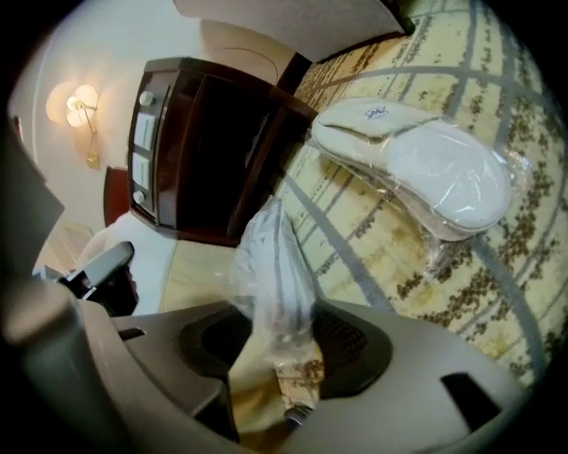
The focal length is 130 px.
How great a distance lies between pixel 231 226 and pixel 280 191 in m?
0.207

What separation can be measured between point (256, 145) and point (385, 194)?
36.4 cm

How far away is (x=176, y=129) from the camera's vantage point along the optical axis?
0.217 m

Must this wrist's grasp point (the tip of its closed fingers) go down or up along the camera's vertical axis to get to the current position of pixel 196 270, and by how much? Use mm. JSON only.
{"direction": "down", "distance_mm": 78}

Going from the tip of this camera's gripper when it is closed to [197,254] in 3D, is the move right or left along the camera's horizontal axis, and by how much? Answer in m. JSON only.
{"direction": "left", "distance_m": 0.300}

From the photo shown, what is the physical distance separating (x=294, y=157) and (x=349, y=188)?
26.3cm

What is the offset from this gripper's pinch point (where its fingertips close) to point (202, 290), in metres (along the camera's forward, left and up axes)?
(0.241, 0.236, -0.126)

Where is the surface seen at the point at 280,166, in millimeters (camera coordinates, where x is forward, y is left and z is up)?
(479, 16, 243)

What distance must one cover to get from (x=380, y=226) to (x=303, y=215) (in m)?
0.171

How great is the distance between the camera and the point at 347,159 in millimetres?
163

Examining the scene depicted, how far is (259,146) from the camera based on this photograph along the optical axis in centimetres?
32.6

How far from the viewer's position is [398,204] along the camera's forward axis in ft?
0.451

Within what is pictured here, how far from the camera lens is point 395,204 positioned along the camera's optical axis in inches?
5.54

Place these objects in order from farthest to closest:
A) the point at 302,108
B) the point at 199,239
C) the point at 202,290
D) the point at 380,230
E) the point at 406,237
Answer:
the point at 199,239 → the point at 202,290 → the point at 302,108 → the point at 380,230 → the point at 406,237

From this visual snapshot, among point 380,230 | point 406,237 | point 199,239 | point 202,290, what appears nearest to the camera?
point 406,237

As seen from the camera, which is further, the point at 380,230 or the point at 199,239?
the point at 199,239

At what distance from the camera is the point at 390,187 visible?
12.4cm

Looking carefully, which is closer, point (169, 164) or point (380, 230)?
point (380, 230)

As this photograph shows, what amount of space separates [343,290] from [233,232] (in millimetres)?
407

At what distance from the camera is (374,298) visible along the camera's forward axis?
142 mm

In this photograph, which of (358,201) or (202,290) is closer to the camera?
(358,201)

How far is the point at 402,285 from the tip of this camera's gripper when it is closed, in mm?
142

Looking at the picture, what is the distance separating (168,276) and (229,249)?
0.801 feet

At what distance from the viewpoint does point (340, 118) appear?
0.161 m

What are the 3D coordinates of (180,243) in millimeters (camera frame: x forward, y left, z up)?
(419, 376, -47)

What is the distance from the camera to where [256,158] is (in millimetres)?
332

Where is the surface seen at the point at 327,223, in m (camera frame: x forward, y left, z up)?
(0.241, -0.079, 0.012)
